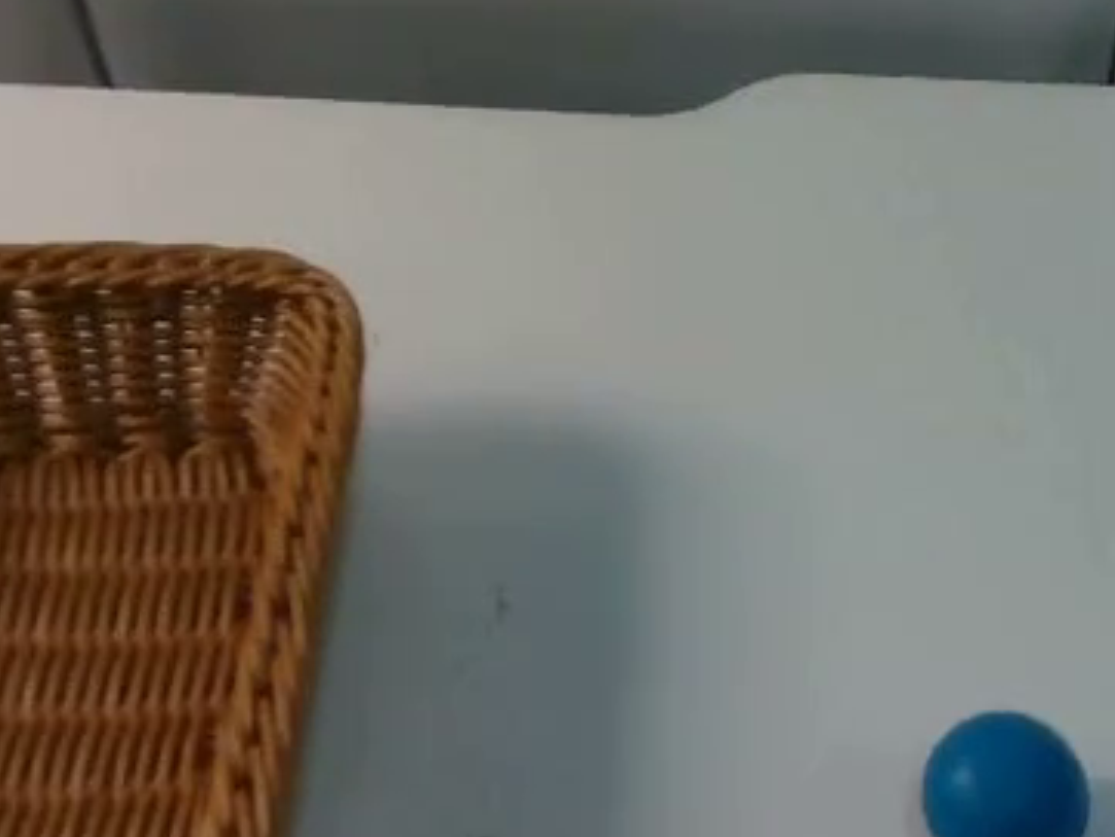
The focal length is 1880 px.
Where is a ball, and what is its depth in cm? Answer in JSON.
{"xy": [1005, 792], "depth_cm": 46.4}
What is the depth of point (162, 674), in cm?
51.4
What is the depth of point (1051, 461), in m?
0.589
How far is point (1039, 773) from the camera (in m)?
0.466
